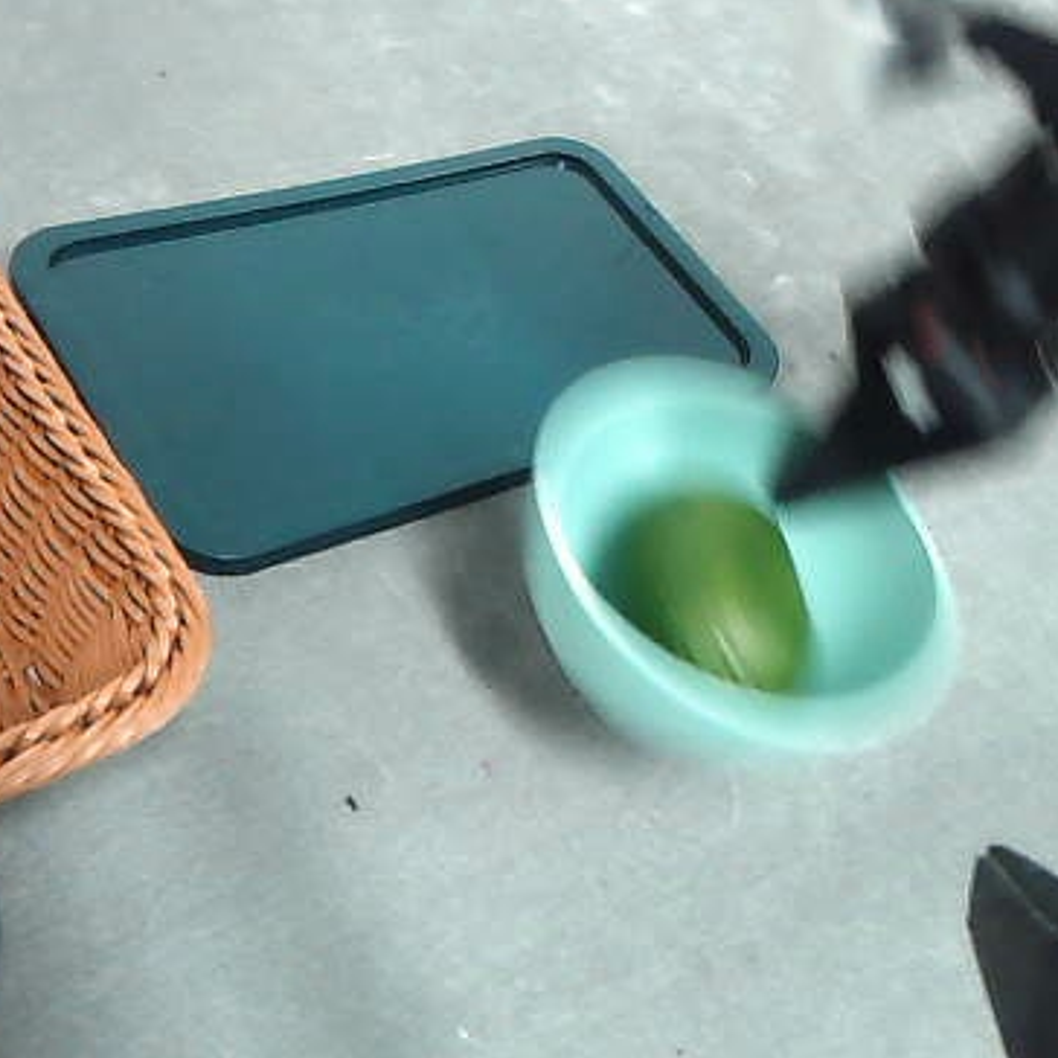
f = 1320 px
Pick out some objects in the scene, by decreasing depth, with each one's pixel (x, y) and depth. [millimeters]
- dark green tray: [292, 373], 472 mm
- green avocado: [713, 579], 388 mm

